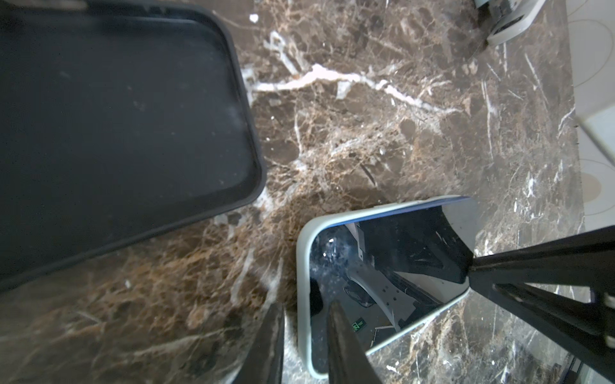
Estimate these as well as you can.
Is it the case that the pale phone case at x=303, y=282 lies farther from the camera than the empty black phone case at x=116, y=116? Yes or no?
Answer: Yes
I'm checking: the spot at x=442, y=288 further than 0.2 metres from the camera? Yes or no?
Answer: No
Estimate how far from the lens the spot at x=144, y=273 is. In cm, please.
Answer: Somewhere near 8.0 centimetres.
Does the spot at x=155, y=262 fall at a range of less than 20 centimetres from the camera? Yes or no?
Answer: Yes
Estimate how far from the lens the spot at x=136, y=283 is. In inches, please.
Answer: Depth: 3.1 inches.
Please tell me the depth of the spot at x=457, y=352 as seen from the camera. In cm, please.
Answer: Looks like 17.7 centimetres.
